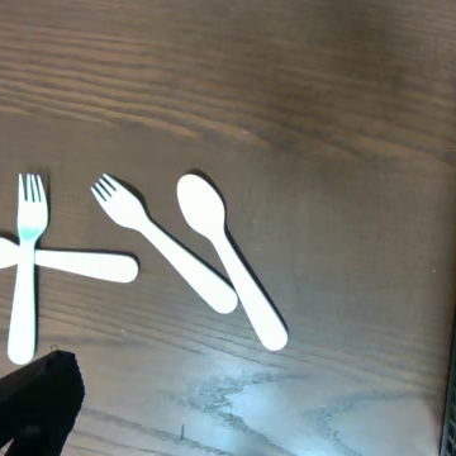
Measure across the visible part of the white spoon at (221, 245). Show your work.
Physical size: about 16.3 cm
Edges: (186, 174), (274, 350)
Apparent size = sqrt((274 - 186)^2 + (350 - 174)^2) = 197 px
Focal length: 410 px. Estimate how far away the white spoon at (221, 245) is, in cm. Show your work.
Depth = focal length * physical size / apparent size = 410 * 16.3 / 197 = 33.9 cm
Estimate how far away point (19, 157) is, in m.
0.36
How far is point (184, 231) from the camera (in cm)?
35.0
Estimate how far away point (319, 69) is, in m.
0.35
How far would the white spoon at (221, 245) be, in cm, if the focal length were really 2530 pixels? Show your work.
Depth = focal length * physical size / apparent size = 2530 * 16.3 / 197 = 209.3 cm
